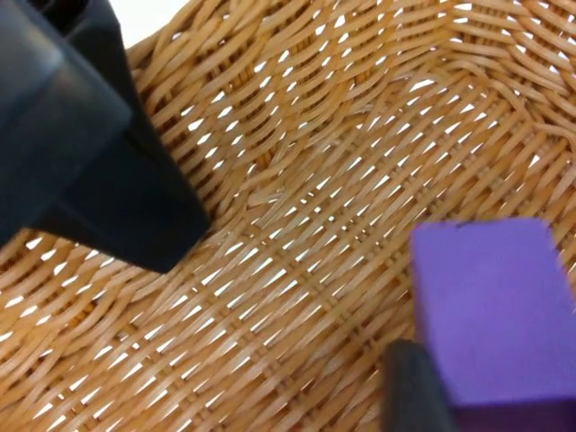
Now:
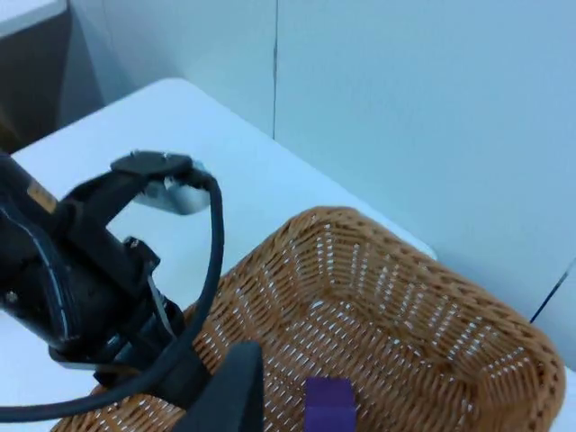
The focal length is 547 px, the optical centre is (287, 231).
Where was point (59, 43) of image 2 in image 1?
out of view
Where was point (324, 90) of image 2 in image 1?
out of view
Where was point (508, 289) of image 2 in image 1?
out of view
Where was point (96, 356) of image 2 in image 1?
moved
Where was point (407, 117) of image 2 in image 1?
out of view
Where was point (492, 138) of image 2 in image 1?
out of view
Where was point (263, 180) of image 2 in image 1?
out of view
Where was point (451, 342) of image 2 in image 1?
out of view
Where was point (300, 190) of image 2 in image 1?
out of view
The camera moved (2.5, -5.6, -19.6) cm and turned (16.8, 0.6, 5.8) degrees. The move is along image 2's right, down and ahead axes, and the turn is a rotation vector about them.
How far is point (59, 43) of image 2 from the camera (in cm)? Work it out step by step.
Same point in image 1: out of view, so can't triangulate
Estimated depth: about 107.6 cm
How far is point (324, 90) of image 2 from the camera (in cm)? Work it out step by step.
Same point in image 1: out of view, so can't triangulate
Estimated depth: about 63.8 cm
